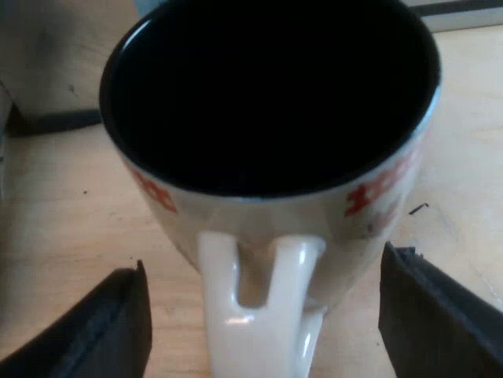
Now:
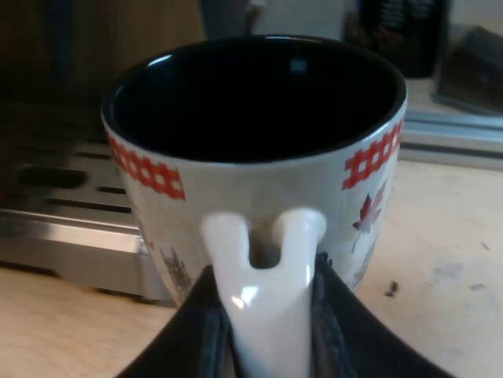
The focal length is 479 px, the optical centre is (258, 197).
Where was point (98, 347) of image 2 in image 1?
out of view
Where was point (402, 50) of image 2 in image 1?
out of view
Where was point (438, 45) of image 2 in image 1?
out of view
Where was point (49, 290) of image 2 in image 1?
out of view
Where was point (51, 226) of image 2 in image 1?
out of view
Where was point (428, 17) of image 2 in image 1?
out of view
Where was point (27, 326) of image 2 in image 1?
out of view
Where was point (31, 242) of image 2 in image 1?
out of view
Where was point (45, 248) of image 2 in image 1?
out of view
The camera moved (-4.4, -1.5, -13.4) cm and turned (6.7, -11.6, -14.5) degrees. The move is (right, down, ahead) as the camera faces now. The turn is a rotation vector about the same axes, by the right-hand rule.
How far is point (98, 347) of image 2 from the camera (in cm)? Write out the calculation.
In image 1: out of view, so can't triangulate
Depth ~ 32.6 cm
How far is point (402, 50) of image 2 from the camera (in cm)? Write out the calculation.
In image 1: out of view, so can't triangulate
Depth ~ 50.5 cm
